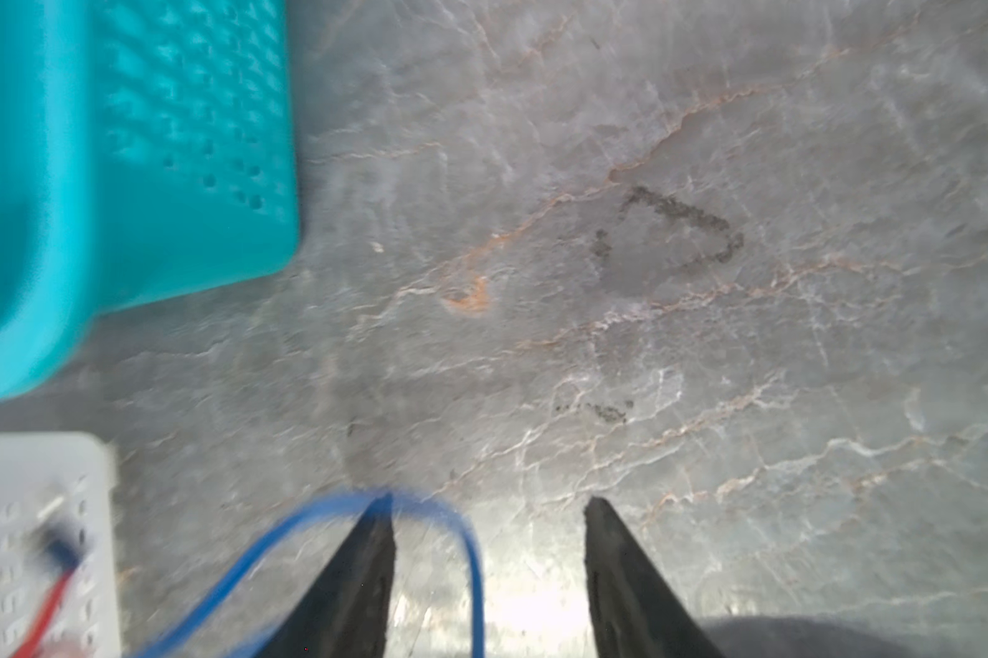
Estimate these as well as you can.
How far must the end effector travel sideways and vertically to aim directly at the teal basket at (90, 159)? Report lengths in centimeters. -> left by 7.8; up by 7.1
